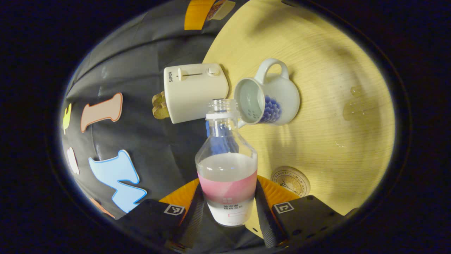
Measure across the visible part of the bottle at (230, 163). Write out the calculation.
Actual size ≈ 5.5 cm
Opposite edges: (195, 163), (257, 163)
Size in the image = 257 − 195 = 62 px
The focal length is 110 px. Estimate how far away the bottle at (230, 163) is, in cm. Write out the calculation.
Depth = focal length × actual size / size in the image = 110 × 5.5 / 62 = 9.8 cm
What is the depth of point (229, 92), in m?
0.301
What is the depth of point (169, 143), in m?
0.384
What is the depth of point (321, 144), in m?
0.121
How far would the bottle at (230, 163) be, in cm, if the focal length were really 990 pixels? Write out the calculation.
Depth = focal length × actual size / size in the image = 990 × 5.5 / 62 = 87.8 cm
